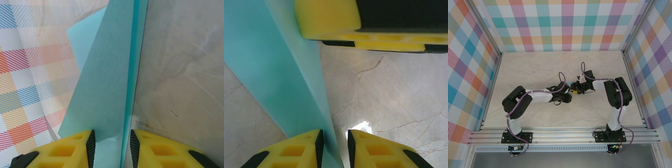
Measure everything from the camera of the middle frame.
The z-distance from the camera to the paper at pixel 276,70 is 3.1 in.
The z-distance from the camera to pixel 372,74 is 4.4 in.
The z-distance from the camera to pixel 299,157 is 2.3 in.
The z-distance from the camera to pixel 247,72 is 3.1 in.
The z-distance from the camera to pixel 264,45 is 3.0 in.
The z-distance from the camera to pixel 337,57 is 4.0 in.
